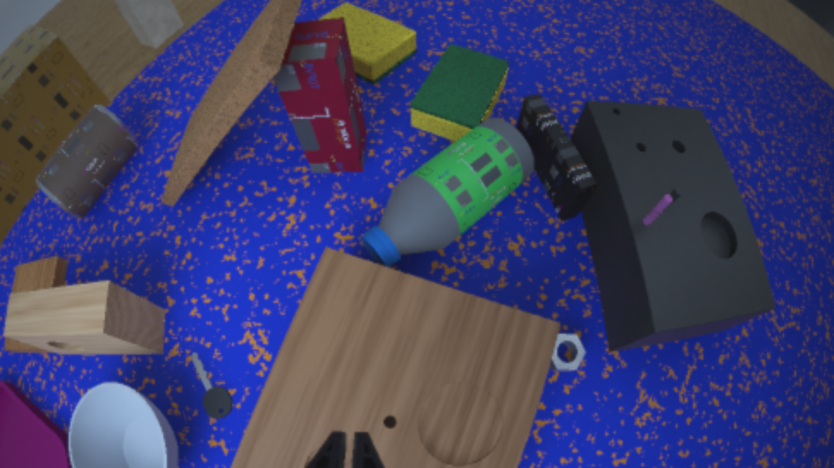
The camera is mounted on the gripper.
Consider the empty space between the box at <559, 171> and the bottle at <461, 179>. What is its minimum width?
1.7 centimetres
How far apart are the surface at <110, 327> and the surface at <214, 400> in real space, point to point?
9.7 centimetres
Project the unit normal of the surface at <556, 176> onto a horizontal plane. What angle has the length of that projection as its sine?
90 deg
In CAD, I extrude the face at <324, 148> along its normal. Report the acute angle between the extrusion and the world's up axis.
90 deg
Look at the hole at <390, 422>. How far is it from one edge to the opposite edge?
0.8 centimetres
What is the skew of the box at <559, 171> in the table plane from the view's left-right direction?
72 deg
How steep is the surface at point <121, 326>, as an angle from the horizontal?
90 deg
